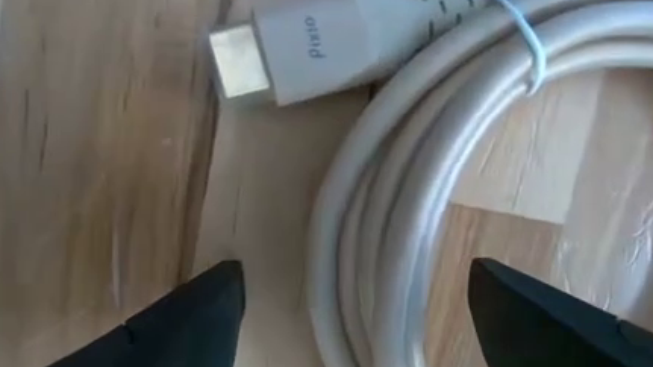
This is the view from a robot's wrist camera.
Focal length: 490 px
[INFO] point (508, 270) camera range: 9.6 centimeters.
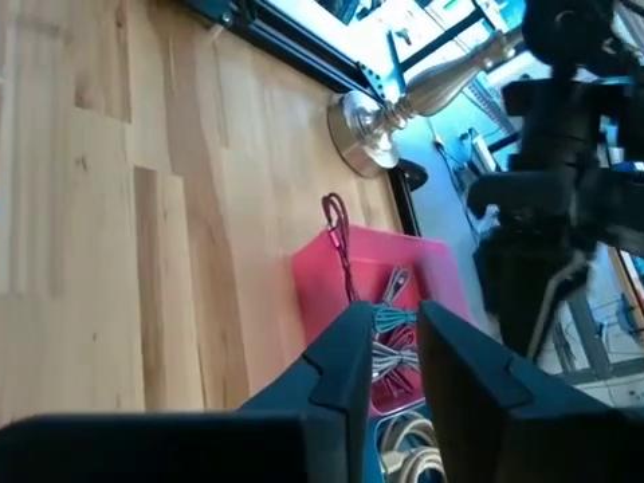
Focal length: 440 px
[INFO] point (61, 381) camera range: 27.8 centimeters.
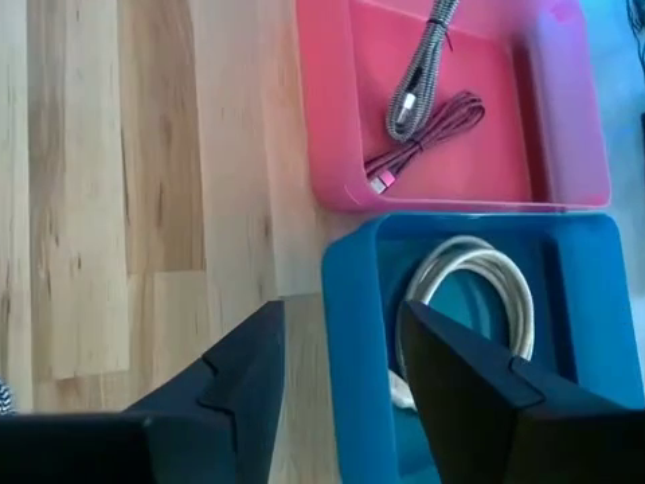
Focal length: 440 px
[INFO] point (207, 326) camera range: 24.9 centimeters.
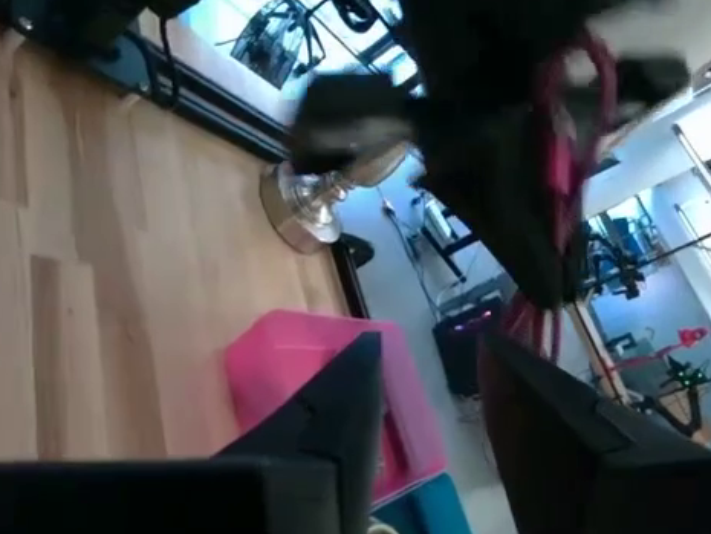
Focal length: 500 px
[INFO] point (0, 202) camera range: 36.4 centimeters.
